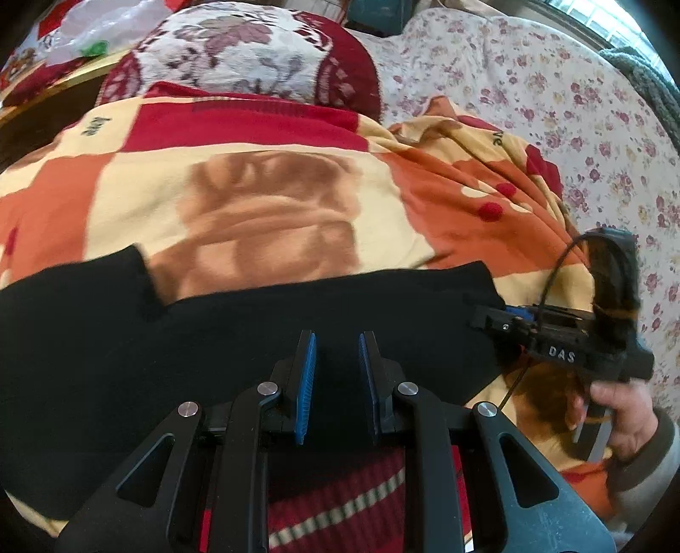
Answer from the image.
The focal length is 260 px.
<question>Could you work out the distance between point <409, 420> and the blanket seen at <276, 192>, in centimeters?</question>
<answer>20.2 centimeters</answer>
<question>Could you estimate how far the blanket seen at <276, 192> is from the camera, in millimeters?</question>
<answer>215 millimeters</answer>
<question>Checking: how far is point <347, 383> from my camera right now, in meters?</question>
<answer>0.139 meters</answer>
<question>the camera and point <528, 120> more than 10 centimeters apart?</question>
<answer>yes</answer>
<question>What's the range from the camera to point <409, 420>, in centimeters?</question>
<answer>7.1 centimeters</answer>
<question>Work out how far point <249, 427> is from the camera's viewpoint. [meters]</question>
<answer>0.063 meters</answer>
